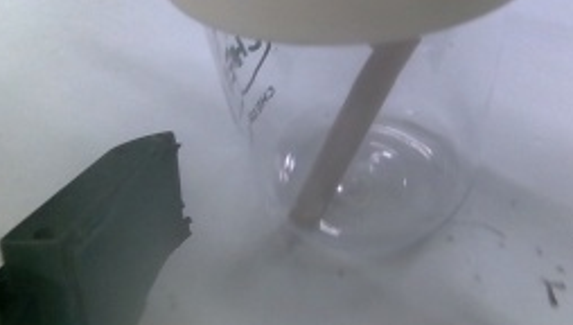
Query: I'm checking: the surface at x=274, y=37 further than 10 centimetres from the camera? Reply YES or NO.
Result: NO
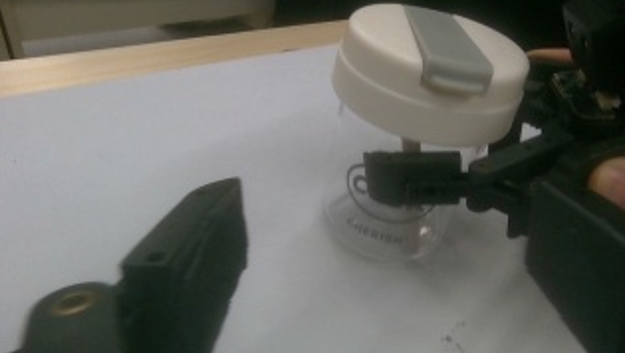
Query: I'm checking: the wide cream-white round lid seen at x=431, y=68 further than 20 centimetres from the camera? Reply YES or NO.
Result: NO
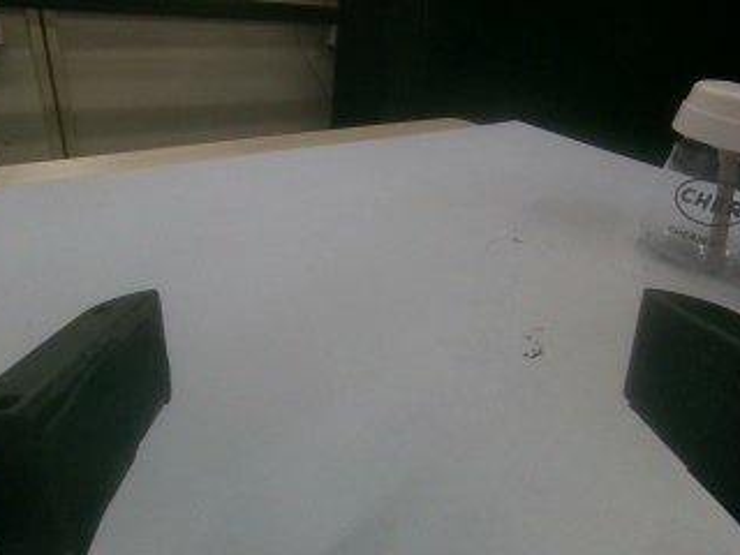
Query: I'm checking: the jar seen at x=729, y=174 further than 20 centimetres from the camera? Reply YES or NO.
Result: YES
